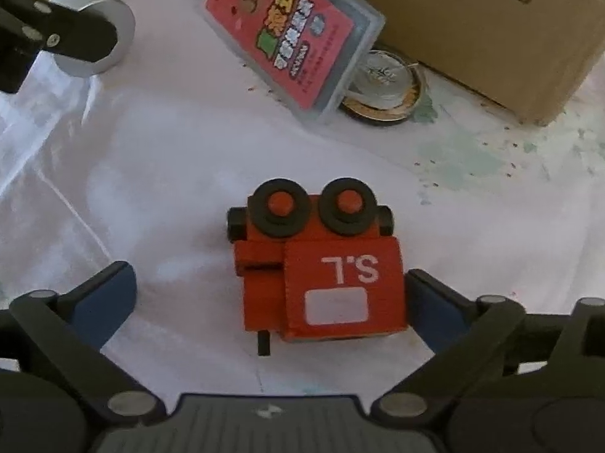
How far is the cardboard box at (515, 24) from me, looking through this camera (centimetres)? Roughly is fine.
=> 15 centimeters.
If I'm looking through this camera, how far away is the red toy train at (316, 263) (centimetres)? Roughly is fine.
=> 12 centimeters.
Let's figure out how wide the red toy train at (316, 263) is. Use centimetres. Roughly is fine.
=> 5 centimeters.
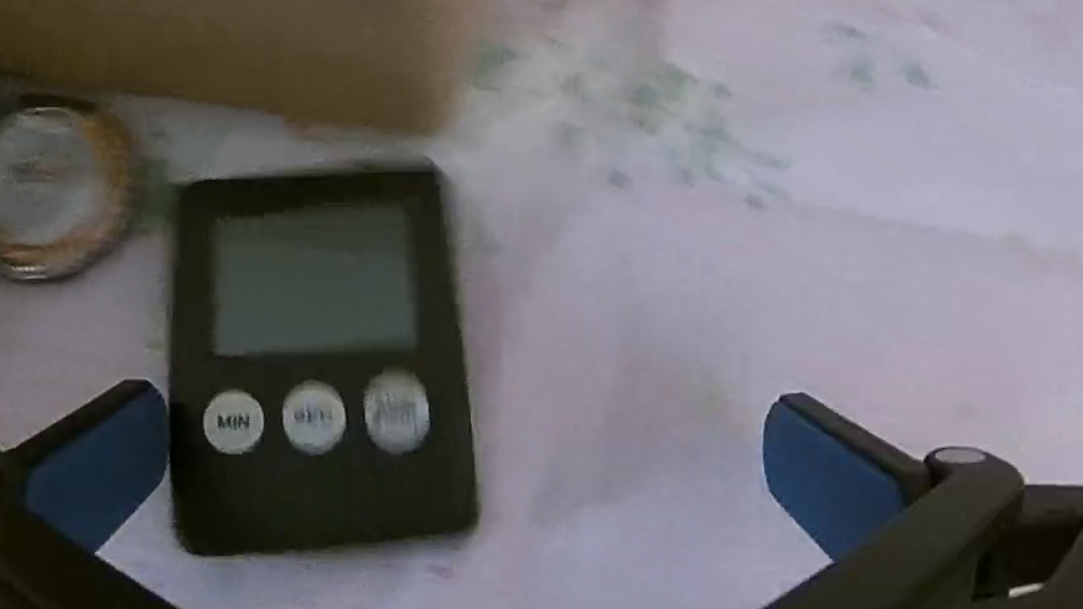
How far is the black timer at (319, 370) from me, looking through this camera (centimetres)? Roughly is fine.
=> 15 centimeters.
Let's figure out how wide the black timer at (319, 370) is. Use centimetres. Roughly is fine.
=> 5 centimeters.
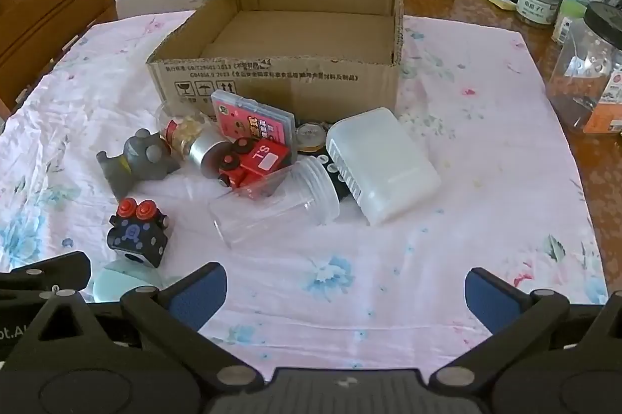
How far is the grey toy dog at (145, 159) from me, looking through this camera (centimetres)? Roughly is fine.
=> 30 centimeters.
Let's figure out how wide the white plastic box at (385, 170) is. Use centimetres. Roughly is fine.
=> 6 centimeters.
